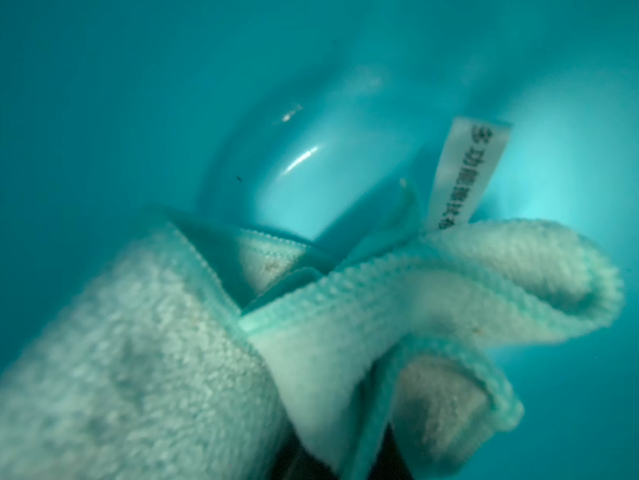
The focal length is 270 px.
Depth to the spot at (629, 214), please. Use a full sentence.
From the lens, the spot at (629, 214) is about 72 millimeters away.
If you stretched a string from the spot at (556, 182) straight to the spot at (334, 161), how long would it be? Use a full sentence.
Measured in 3D, the distance from the spot at (556, 182) to the spot at (334, 161) is 70 millimeters.
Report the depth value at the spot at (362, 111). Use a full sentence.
The spot at (362, 111) is at a depth of 83 millimeters.
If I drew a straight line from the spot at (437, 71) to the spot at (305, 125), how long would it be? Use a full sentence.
In the real scene, the spot at (437, 71) and the spot at (305, 125) are separated by 42 millimeters, point to point.
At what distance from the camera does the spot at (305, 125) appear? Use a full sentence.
In this image, the depth of the spot at (305, 125) is roughly 87 millimeters.
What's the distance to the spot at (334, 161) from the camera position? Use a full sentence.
Relative to the camera, the spot at (334, 161) sits at a depth of 92 millimeters.
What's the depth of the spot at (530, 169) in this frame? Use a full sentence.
The spot at (530, 169) appears at a camera distance of 77 millimeters.
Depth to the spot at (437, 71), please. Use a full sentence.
In this image, the depth of the spot at (437, 71) is roughly 71 millimeters.
